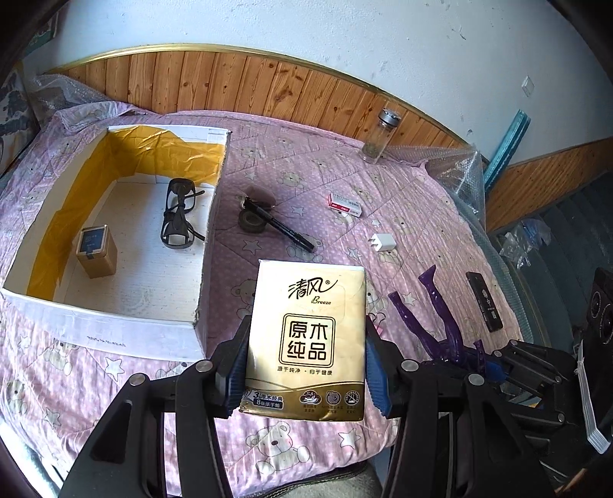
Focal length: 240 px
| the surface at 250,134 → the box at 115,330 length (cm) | 58.4 |
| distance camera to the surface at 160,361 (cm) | 20.9 |
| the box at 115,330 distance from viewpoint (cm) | 13.4 |
